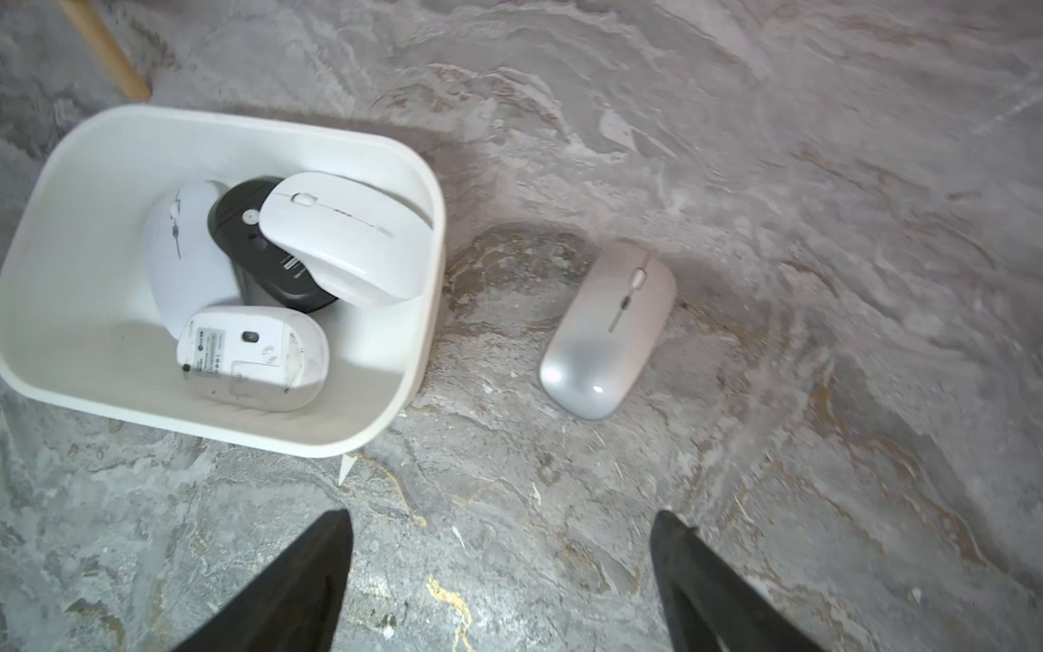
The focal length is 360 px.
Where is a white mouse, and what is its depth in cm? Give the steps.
Position in the image: (360, 240)
Endpoints: (323, 289), (369, 187)
Size in the image = sqrt((369 - 323)^2 + (289 - 187)^2) = 112 px
Actual size ≈ 6.7 cm
Distance = focal length * actual size / size in the image = 360 * 6.7 / 112 = 21.5 cm
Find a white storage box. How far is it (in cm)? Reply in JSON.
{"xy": [88, 345], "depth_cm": 23.1}
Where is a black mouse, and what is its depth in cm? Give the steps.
Position in the image: (277, 270)
Endpoints: (235, 185), (293, 308)
Size in the image = sqrt((293 - 235)^2 + (308 - 185)^2) = 136 px
Actual size ≈ 8.9 cm
Distance = focal length * actual size / size in the image = 360 * 8.9 / 136 = 23.6 cm
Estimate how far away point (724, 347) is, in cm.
24.4
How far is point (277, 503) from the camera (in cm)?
24.0
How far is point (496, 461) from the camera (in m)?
0.238
